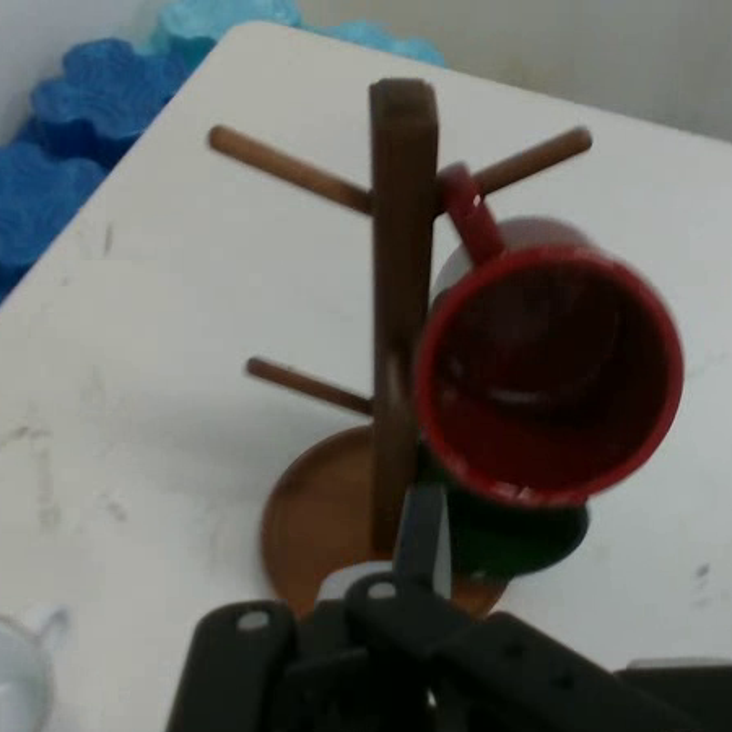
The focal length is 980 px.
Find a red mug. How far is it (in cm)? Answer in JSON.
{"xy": [549, 374], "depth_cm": 44.6}
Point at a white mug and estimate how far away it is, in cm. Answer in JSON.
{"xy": [13, 646], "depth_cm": 46.0}
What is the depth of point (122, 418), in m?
0.600
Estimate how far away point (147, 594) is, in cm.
53.7
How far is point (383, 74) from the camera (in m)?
0.838
